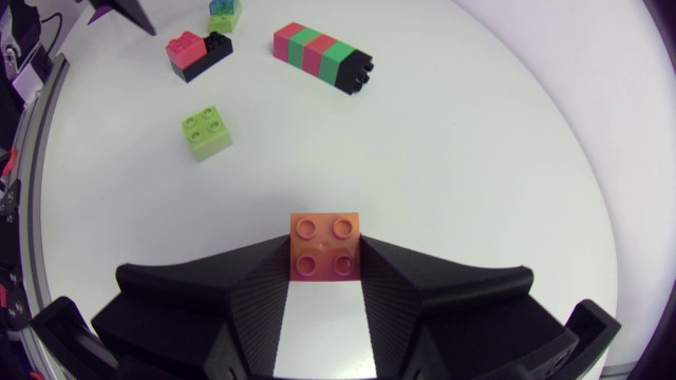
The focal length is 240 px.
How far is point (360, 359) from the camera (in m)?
0.130
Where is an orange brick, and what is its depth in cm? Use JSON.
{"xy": [324, 259], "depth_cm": 10.5}
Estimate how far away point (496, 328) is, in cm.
3.0
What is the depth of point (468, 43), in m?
0.330
